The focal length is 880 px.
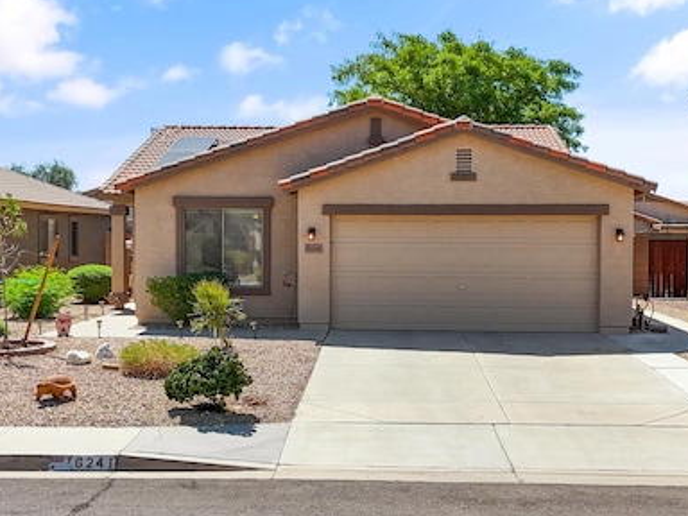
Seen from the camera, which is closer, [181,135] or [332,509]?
[332,509]

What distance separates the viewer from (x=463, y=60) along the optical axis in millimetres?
40388

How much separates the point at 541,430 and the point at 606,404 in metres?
1.66

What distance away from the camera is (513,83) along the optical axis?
137 ft

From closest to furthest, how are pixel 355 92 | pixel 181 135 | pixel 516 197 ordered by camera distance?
pixel 516 197, pixel 181 135, pixel 355 92

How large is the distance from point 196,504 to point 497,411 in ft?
14.8

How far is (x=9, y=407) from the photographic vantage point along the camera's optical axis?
10025 millimetres

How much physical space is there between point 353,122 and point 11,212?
7.33 metres

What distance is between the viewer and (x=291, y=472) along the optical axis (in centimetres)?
785

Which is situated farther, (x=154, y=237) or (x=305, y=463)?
(x=154, y=237)

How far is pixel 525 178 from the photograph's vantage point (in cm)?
1653

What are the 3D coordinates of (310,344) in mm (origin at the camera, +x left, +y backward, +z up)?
(563, -14992, -1475)

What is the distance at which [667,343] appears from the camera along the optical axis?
50.5 ft

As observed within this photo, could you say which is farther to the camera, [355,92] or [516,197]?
[355,92]

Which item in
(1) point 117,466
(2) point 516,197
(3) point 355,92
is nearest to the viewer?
(1) point 117,466

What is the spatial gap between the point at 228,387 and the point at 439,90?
107 feet

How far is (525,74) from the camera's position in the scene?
137 ft

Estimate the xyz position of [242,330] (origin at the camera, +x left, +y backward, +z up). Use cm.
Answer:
(197, -1713, -141)

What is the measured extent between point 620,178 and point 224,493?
11388mm

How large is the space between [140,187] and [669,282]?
17.2 metres

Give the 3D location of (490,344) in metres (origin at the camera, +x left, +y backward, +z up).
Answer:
(-2.51, -15.19, -1.49)

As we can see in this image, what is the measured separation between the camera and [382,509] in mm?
6722

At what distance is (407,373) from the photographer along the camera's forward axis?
12.5 meters
